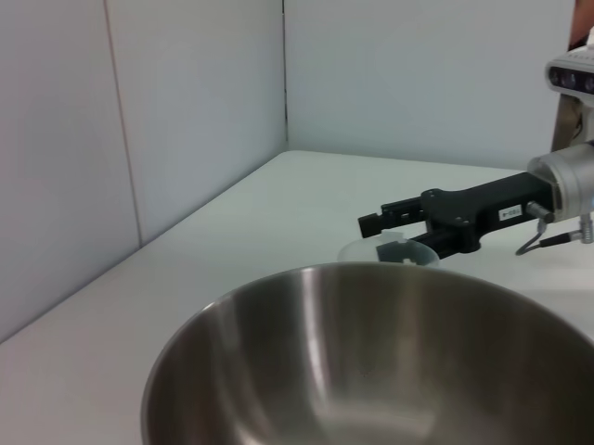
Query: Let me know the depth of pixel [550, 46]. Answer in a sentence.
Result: I'd estimate 68.8 cm.
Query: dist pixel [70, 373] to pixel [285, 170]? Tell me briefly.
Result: Just about 44.6 cm.
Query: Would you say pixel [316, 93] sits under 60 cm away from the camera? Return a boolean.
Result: False
